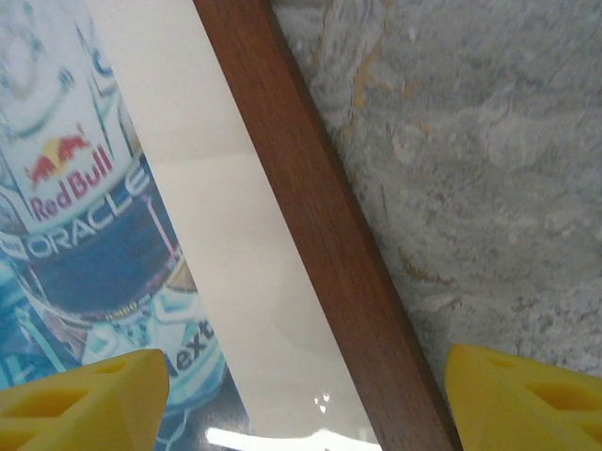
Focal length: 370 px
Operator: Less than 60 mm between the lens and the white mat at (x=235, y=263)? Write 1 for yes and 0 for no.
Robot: 0
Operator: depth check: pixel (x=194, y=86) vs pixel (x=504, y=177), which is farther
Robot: pixel (x=194, y=86)
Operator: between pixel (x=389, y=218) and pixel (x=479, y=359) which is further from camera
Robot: pixel (x=389, y=218)
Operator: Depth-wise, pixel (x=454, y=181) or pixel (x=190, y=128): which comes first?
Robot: pixel (x=454, y=181)
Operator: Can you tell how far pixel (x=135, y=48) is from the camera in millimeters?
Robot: 146 mm
